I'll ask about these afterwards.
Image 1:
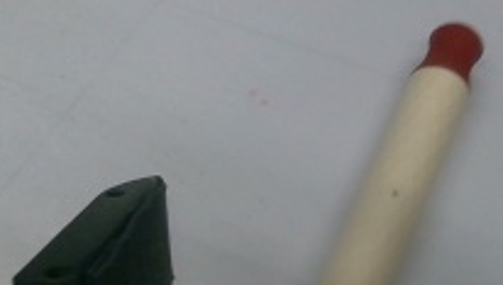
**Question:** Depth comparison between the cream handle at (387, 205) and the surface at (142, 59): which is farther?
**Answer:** The farther one is the surface at (142, 59).

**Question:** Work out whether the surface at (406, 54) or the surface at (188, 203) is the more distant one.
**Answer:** The surface at (406, 54), by depth.

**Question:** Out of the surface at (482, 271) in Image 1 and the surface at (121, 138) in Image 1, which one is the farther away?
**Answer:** The surface at (121, 138) in Image 1, it's more distant.

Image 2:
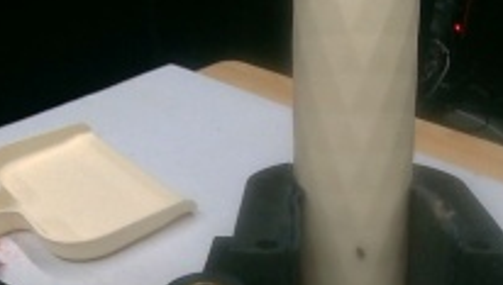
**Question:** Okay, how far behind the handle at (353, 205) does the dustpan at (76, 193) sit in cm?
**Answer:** It's 34.0 cm deeper.

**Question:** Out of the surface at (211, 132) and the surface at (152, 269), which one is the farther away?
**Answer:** My answer is the surface at (211, 132).

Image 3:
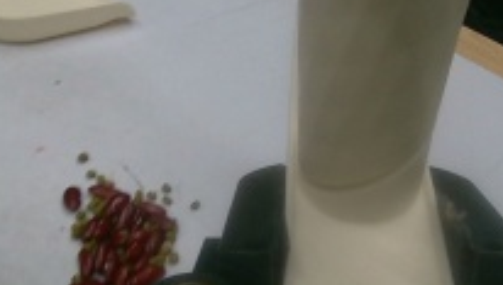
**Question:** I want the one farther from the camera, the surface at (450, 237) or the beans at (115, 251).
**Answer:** The more distant is the beans at (115, 251).

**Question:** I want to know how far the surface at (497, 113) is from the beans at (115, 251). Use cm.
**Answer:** Roughly 28.2 cm.

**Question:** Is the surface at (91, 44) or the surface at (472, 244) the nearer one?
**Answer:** Pretty sure it's the surface at (472, 244).

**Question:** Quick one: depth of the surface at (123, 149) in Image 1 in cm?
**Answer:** Roughly 19.6 cm from the viewpoint.

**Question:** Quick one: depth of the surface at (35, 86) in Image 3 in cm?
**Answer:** Roughly 33.9 cm from the viewpoint.

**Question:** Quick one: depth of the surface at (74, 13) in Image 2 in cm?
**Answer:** Close to 126.2 cm.

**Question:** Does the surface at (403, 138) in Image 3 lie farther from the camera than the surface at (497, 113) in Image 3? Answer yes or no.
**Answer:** no

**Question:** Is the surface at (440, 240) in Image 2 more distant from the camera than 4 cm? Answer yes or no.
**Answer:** yes

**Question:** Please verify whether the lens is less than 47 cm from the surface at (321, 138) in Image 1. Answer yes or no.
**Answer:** yes

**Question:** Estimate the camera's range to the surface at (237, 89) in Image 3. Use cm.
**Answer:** About 36.0 cm.

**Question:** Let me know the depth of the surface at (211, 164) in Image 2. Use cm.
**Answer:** Close to 46.7 cm.

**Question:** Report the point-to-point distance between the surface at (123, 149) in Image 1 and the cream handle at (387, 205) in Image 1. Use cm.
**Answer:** Straight line: 9.5 cm.

